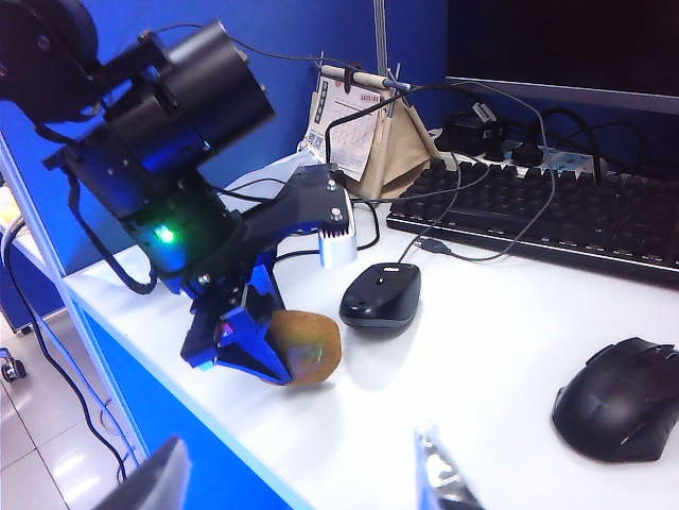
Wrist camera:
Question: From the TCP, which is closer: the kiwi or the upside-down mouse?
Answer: The kiwi.

